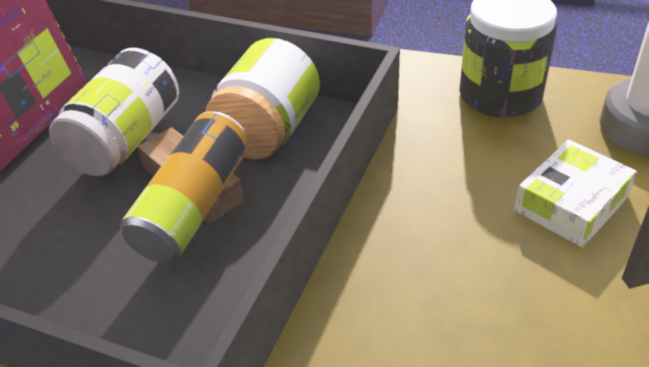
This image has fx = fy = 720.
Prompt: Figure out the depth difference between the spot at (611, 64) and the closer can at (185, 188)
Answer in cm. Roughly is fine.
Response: 163 centimetres

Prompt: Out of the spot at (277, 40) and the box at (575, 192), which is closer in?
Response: the box at (575, 192)

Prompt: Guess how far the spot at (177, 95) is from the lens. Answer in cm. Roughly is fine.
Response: 71 centimetres

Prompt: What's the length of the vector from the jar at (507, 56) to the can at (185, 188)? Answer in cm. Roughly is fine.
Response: 33 centimetres

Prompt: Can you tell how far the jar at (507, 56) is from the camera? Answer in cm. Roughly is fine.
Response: 68 centimetres

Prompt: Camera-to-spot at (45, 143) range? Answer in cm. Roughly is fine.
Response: 73 centimetres

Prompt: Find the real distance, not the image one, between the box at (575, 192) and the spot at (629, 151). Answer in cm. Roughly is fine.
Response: 12 centimetres

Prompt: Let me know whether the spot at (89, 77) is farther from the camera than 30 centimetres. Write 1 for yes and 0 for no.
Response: 1

